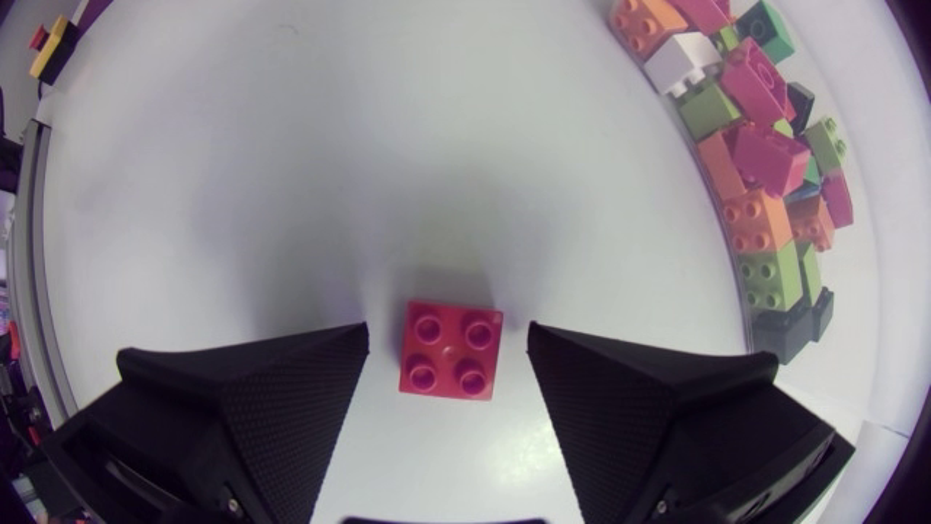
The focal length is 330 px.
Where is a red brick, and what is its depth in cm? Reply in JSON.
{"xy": [453, 350], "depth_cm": 10.4}
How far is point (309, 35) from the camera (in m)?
0.134
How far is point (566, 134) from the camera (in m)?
0.133
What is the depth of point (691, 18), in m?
0.100
